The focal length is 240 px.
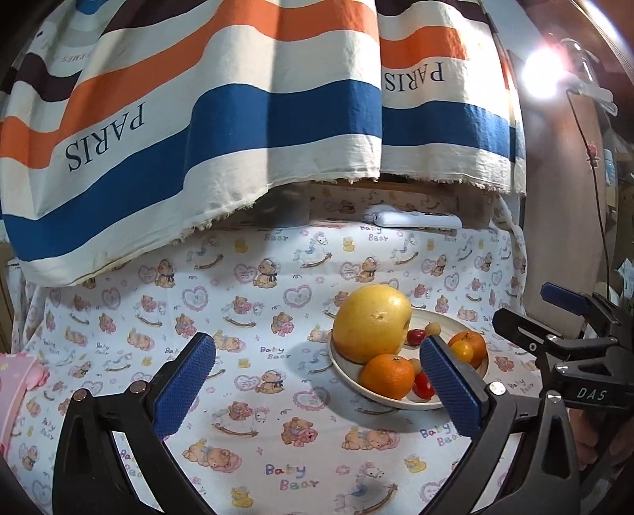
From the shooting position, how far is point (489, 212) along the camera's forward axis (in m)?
0.37

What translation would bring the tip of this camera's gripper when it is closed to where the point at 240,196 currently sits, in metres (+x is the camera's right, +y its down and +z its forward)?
(-0.061, -0.091, 0.058)

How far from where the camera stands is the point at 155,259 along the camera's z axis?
0.26 meters

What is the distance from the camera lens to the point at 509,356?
0.777 ft

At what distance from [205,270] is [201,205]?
12.2 centimetres

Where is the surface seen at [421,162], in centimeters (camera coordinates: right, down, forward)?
(15.7, -15.1, 31.4)

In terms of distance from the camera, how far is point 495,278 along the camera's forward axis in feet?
1.28

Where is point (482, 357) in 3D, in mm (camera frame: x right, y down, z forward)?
(187, 105, 211)

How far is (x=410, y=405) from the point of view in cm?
16.8

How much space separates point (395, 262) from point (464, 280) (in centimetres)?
16.4

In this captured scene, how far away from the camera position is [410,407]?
169 mm

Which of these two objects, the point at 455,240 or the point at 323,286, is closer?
the point at 323,286

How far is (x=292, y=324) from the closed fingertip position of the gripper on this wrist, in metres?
0.20

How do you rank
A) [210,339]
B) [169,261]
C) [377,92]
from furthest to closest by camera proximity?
[169,261] > [377,92] > [210,339]

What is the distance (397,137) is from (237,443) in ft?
1.44

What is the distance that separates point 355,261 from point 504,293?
1.183ft

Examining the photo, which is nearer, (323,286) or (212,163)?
(212,163)

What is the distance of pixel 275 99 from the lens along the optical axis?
0.21m

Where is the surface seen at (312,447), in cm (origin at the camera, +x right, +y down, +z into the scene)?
(-0.2, 14.9, 15.7)

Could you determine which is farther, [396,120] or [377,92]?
[396,120]

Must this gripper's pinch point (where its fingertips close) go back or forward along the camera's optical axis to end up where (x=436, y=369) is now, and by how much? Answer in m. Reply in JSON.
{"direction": "back", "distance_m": 0.045}

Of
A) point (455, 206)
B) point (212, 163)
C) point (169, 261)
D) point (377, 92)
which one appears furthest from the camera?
point (455, 206)

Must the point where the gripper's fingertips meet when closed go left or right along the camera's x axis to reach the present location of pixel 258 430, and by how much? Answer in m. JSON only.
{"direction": "left", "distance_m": 0.049}

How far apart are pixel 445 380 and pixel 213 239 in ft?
0.90

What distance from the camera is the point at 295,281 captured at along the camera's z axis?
302 millimetres

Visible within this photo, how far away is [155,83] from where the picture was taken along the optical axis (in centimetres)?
17.3

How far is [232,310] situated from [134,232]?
0.15 meters
